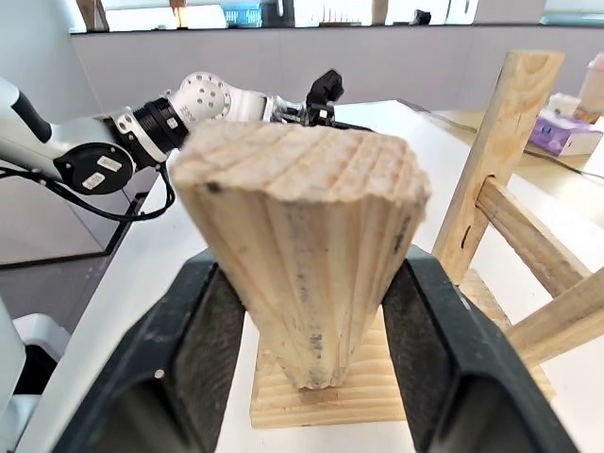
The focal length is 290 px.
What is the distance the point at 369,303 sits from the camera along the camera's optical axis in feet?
0.257

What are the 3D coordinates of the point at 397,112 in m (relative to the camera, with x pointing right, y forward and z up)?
(0.280, 0.905, 0.383)

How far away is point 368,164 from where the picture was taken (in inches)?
2.48

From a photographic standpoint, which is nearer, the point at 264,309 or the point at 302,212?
the point at 302,212

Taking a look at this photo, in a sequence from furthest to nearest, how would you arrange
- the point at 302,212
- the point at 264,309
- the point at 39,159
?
the point at 39,159 → the point at 264,309 → the point at 302,212

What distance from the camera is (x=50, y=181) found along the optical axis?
297 millimetres

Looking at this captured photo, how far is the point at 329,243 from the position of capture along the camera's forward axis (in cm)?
6.1

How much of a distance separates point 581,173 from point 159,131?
0.773 metres

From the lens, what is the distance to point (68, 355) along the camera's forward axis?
11.07 inches

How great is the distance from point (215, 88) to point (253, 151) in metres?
0.326

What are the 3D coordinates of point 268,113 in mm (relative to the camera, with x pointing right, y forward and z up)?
(-50, 359, 151)

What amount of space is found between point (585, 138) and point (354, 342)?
0.838m

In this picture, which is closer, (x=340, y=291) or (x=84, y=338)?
(x=340, y=291)

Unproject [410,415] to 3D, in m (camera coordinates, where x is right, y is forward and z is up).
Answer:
(0.024, 0.069, -0.044)

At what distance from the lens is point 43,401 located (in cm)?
24.6

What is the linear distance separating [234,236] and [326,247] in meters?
0.020

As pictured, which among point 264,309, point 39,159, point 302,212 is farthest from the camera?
point 39,159

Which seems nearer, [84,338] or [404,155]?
[404,155]

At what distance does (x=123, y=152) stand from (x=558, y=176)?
0.751 m

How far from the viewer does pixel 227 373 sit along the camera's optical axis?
0.073 metres

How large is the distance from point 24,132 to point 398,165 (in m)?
0.356

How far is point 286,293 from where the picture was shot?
7.2 centimetres

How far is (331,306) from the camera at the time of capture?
76mm
